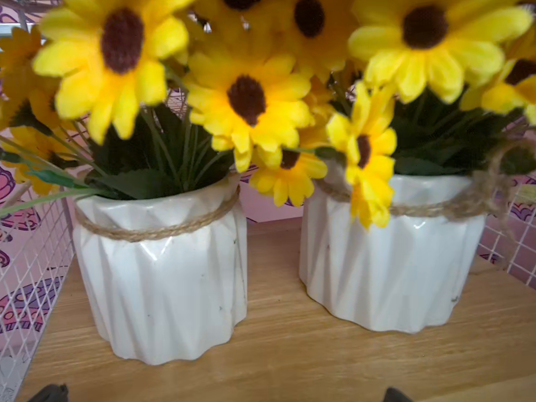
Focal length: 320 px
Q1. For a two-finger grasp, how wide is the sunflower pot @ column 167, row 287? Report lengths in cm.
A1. 7.8

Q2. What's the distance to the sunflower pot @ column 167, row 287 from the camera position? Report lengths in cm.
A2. 13.9

